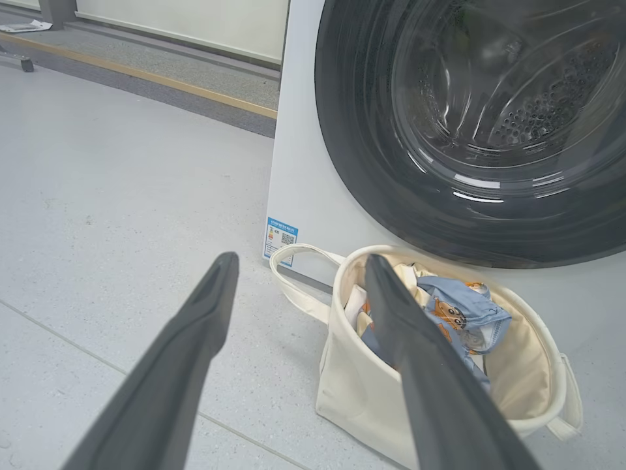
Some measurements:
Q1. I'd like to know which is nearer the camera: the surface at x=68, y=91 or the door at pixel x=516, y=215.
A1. Should be the door at pixel x=516, y=215.

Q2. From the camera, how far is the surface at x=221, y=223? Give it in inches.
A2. The surface at x=221, y=223 sits about 33.0 in away.

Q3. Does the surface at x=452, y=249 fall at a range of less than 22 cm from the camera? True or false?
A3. false

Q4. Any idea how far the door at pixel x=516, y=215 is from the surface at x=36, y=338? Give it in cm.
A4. I get 77.2 cm.

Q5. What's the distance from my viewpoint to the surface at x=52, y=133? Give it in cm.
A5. About 103.9 cm from the camera.

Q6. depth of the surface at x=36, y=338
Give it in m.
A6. Approximately 0.529 m.

